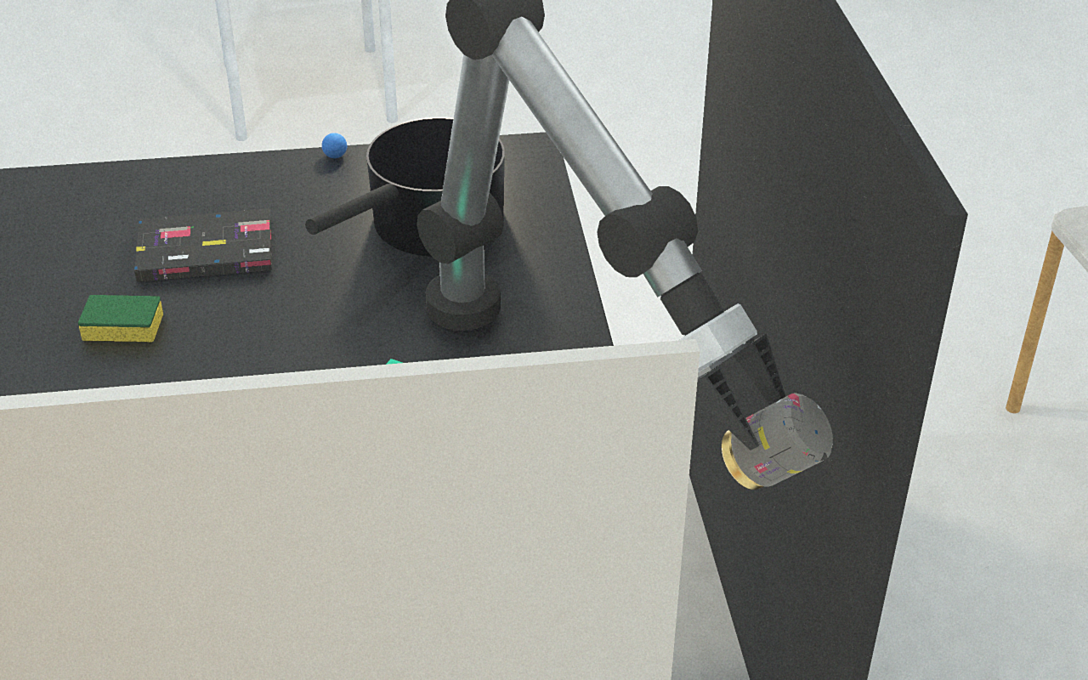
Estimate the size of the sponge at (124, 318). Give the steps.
Real size ≈ 10.6 cm
Edges: (80, 317), (161, 319)
Size in the image = √((161 − 80)² + (319 − 317)²) = 81 px
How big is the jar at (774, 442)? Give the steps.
Real size ≈ 12.5 cm
Edges: (727, 467), (826, 417)
Size in the image = √((826 − 727)² + (467 − 417)²) = 111 px
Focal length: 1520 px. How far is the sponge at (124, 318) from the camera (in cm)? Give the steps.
Depth = focal length × real size ÷ size in the image = 1520 × 10.6 ÷ 81 = 198.9 cm
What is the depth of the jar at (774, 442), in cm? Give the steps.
Depth = focal length × real size ÷ size in the image = 1520 × 12.5 ÷ 111 = 171.2 cm
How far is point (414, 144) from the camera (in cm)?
229.1
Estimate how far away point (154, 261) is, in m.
2.15
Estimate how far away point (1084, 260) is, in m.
2.64
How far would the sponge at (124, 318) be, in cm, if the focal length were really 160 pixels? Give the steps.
Depth = focal length × real size ÷ size in the image = 160 × 10.6 ÷ 81 = 20.9 cm
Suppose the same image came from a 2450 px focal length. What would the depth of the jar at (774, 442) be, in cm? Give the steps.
Depth = focal length × real size ÷ size in the image = 2450 × 12.5 ÷ 111 = 275.9 cm
